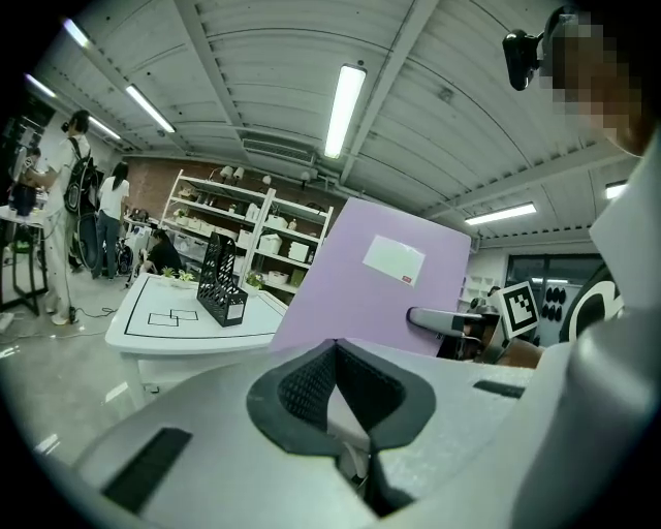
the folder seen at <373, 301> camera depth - 23.1 cm
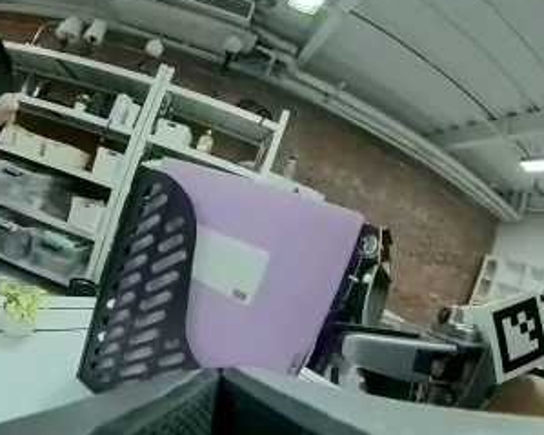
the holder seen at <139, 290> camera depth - 28.4 cm
